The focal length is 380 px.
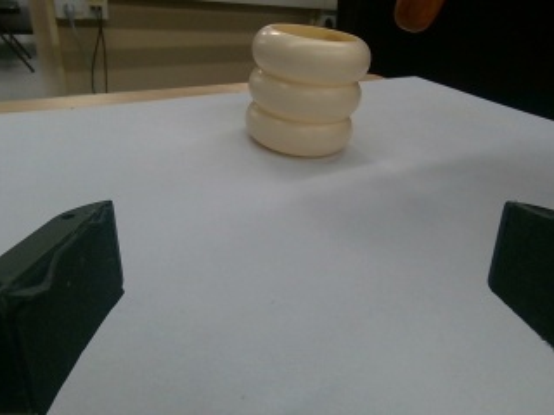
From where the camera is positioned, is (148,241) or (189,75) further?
(189,75)

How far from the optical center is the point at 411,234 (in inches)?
10.43

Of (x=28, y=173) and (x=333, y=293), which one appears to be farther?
(x=28, y=173)

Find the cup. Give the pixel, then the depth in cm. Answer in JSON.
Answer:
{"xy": [309, 89], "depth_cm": 31.2}

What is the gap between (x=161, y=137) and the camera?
1.138ft

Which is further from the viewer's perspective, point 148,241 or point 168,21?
point 168,21

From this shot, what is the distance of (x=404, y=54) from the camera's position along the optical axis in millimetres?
977

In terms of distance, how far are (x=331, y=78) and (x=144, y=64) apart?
4.691ft

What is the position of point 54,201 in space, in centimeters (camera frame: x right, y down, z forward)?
(-14.6, -0.4, 24.1)

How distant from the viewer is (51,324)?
63mm

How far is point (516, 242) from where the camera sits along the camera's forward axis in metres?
0.09

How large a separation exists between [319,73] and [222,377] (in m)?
0.24

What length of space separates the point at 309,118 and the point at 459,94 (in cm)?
41.8

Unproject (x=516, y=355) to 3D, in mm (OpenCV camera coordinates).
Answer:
(117, 73, 187)

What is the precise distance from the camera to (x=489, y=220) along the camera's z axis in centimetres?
29.6

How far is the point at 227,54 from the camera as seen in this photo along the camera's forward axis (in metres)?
1.70

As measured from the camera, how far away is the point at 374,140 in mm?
408

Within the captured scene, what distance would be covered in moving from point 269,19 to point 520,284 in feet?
6.13
